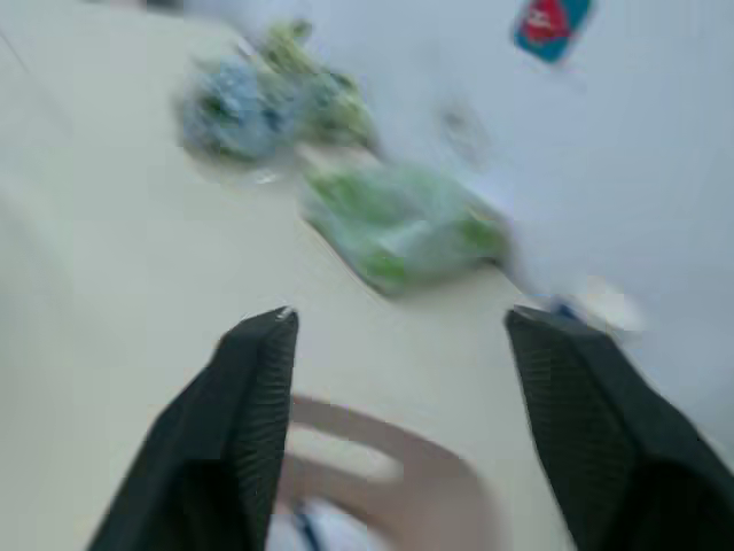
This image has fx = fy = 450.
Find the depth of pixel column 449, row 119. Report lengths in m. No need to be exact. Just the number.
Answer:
0.63
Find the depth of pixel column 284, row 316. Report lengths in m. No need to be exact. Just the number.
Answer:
0.09
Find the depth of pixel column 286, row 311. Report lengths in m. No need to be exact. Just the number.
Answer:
0.09
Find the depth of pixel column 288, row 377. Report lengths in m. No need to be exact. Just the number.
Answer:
0.09
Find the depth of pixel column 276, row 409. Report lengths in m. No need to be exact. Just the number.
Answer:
0.08
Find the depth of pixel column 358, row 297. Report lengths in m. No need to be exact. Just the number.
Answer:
0.44
